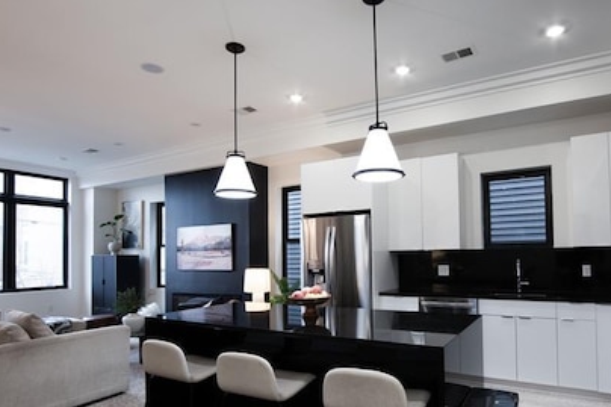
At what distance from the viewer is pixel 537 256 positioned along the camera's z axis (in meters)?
4.00

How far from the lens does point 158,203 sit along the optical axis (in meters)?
8.45

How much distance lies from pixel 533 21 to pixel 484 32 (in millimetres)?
355

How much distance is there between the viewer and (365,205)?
455 cm

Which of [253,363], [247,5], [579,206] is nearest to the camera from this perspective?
[253,363]

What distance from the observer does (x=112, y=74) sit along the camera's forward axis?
4.29 meters

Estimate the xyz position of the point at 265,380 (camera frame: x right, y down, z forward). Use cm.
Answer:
(-20, 96, 208)

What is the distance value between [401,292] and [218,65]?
9.71 ft

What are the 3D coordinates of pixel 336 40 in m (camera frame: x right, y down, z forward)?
(0.29, -1.32, 3.43)

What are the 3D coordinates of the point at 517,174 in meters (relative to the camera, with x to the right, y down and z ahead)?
(2.42, -0.32, 4.28)

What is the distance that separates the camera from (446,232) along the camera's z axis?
432 cm

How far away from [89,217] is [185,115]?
458 centimetres

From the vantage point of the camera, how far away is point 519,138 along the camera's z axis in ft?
14.0

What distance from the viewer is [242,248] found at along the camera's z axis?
626 centimetres

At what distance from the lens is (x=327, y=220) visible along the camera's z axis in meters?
4.73

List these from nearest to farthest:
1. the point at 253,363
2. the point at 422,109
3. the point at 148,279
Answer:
the point at 253,363 < the point at 422,109 < the point at 148,279

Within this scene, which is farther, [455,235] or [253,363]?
[455,235]

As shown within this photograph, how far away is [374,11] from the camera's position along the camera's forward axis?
3.01m

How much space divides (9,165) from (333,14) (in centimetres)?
744

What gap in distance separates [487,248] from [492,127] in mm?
1365

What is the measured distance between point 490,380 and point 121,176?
7087mm

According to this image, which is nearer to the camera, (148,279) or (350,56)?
(350,56)

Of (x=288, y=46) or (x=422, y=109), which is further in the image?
(x=422, y=109)
